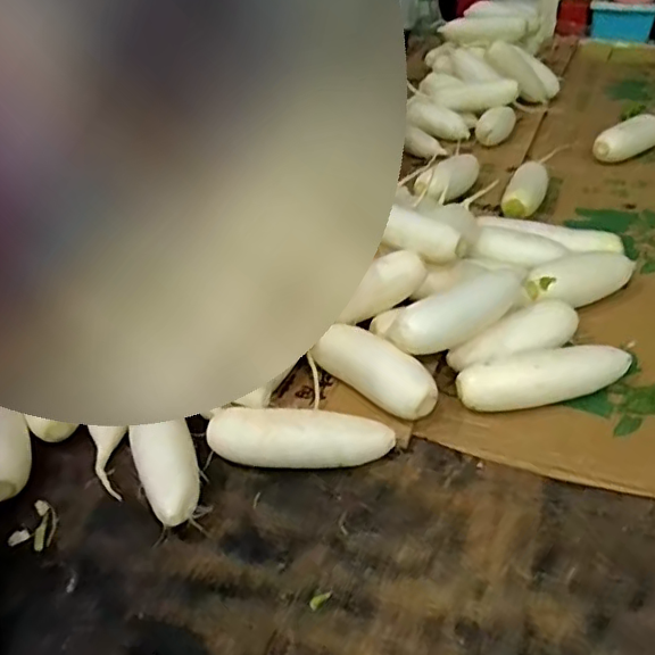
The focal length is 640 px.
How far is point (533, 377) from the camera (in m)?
0.704
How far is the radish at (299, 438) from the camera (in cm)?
67.6
